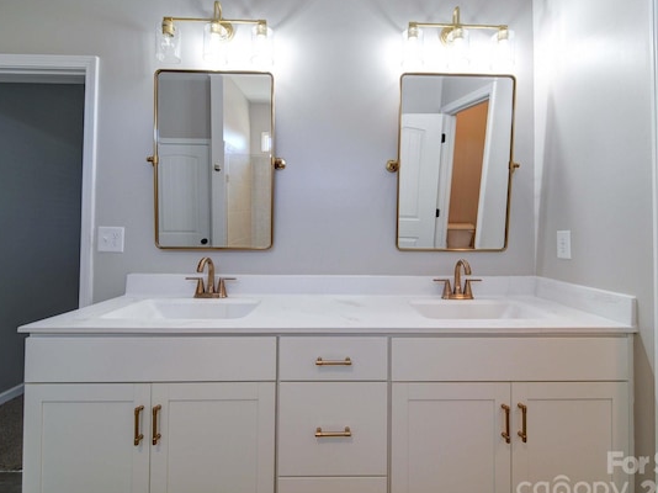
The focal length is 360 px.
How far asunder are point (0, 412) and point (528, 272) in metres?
3.24

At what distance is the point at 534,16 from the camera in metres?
1.63

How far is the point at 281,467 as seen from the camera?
3.82 ft

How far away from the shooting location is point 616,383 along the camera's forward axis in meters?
1.14

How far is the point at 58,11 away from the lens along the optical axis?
1.62 meters

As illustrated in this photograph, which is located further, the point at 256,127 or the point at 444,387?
the point at 256,127

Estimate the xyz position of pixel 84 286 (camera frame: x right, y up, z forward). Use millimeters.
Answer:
(-1098, -176, 1663)

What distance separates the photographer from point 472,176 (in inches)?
63.8

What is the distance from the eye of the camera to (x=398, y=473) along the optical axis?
116 centimetres

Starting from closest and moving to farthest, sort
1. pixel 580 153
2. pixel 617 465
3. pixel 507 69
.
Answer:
pixel 617 465 < pixel 580 153 < pixel 507 69

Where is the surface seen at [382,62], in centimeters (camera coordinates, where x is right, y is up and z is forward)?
(25, 86, 163)

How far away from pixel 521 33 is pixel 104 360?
85.7 inches

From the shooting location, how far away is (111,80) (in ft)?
5.37

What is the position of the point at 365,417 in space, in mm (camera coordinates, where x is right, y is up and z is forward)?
(117, -536, 1160)

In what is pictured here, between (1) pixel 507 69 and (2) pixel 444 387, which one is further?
(1) pixel 507 69

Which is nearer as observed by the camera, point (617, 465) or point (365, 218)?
point (617, 465)

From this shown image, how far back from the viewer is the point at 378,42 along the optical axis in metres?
1.62

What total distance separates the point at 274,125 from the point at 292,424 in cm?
122

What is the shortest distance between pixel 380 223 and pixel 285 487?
1066 millimetres

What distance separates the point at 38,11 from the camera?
1.62m

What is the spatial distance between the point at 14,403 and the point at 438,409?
9.33ft

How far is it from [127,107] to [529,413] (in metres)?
2.01

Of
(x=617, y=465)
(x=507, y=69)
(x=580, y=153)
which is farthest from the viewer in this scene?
(x=507, y=69)
